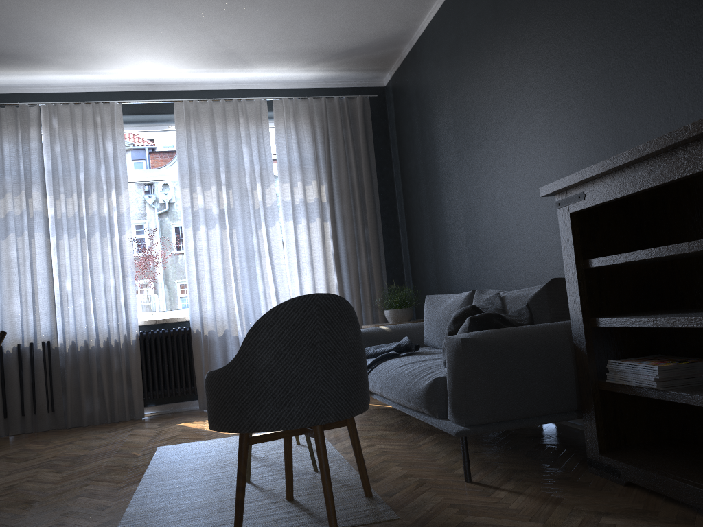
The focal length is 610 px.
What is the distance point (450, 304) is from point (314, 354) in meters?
2.01

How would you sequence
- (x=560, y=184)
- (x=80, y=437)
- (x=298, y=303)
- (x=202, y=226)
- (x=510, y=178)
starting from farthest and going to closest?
(x=202, y=226) → (x=80, y=437) → (x=510, y=178) → (x=560, y=184) → (x=298, y=303)

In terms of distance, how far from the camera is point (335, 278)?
5670 mm

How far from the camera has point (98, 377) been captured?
5167mm

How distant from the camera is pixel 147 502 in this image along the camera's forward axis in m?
2.63

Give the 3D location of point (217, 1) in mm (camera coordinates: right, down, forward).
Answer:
(-939, -1916, 4283)

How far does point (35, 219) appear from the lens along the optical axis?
17.0ft

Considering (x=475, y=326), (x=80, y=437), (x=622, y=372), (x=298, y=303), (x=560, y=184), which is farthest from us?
(x=80, y=437)

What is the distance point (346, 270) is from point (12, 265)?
2863mm

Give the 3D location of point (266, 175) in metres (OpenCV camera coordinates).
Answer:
(-0.78, -0.90, 5.57)

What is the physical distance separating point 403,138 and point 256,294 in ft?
6.52

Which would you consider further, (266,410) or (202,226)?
(202,226)

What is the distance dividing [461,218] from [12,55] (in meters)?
3.72

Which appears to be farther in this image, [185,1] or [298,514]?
[185,1]

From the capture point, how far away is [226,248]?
5.43 m

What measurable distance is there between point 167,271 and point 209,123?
56.3 inches

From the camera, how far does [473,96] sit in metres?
4.16

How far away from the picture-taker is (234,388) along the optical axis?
2116 millimetres

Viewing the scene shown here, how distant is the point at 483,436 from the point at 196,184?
3.48 m

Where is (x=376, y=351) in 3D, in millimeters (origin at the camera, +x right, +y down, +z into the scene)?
(166, 519, 4022)

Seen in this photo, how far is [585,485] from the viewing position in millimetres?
2280

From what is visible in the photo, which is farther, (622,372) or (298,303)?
(622,372)

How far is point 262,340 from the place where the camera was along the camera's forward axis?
81.7 inches
